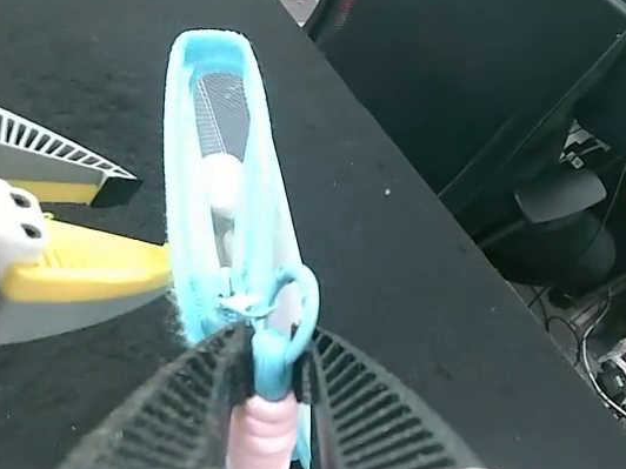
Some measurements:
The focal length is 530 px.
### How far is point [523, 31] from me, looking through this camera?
60.2 centimeters

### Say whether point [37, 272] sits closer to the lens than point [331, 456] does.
No

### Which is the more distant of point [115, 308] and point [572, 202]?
Point [572, 202]

